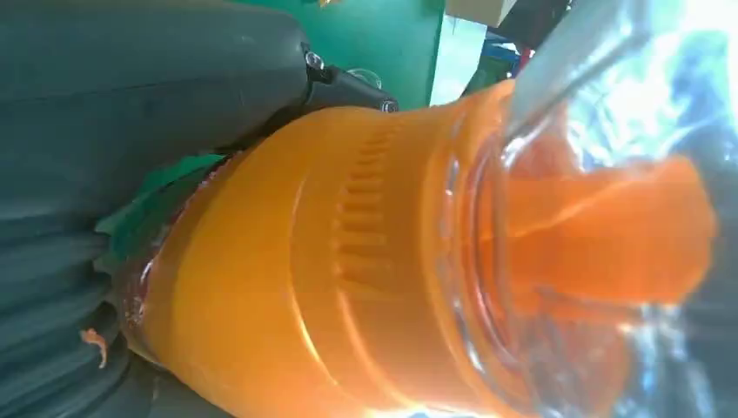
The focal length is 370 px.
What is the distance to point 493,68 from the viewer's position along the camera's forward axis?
8.550ft
